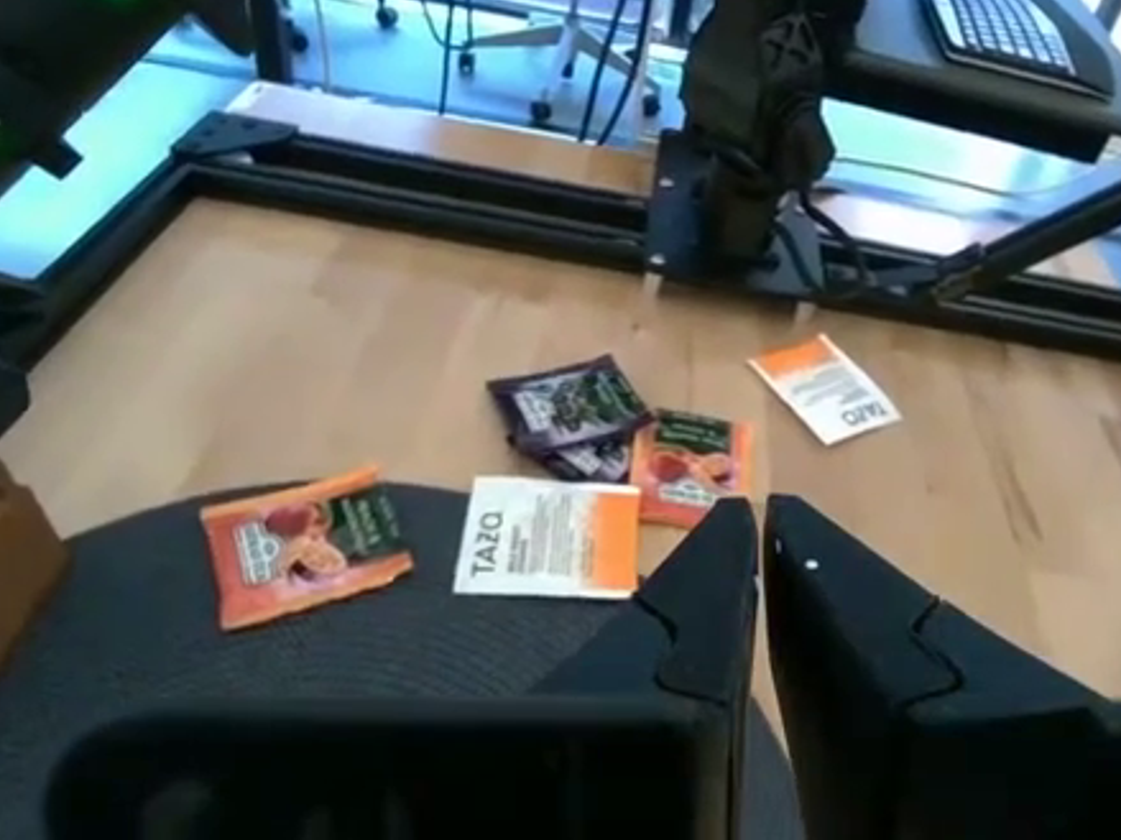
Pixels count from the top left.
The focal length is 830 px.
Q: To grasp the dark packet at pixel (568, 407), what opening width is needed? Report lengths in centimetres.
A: 7.4cm
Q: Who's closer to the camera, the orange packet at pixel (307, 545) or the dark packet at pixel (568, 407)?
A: the orange packet
